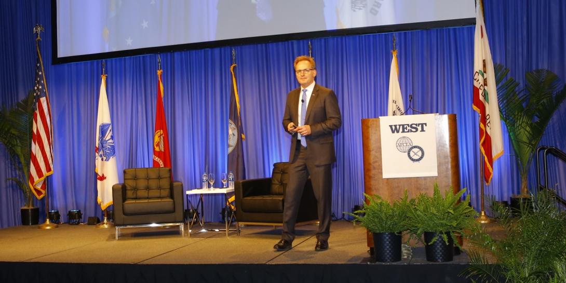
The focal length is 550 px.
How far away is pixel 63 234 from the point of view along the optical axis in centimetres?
684

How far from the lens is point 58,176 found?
8.58 meters

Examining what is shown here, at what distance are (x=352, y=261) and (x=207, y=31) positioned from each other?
15.2ft

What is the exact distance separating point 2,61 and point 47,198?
2.56m

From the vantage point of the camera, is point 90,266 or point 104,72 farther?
point 104,72

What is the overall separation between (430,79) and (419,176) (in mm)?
3345

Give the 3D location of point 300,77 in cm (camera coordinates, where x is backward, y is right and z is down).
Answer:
(-466, 15, -54)

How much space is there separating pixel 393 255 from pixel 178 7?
533 cm

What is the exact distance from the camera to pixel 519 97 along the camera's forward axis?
6.52m

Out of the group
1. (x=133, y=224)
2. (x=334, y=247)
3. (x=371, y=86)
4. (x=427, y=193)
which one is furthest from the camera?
(x=371, y=86)

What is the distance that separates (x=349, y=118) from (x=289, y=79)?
1005 millimetres

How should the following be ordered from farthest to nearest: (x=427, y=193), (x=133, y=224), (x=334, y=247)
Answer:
(x=133, y=224)
(x=334, y=247)
(x=427, y=193)

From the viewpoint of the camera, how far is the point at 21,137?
320 inches

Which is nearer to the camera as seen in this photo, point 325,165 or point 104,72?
point 325,165

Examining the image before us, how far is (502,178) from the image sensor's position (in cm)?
678

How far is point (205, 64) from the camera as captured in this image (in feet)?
26.2

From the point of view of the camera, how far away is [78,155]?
8531 mm

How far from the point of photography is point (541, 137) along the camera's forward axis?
6.66m

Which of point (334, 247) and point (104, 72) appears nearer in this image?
point (334, 247)

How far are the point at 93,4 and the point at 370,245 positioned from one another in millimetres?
6021

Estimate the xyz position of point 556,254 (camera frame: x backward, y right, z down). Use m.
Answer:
(-2.87, 1.42, 0.59)

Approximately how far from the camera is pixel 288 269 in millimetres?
3973

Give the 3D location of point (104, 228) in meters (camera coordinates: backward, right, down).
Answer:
(-7.40, -2.40, 1.16)
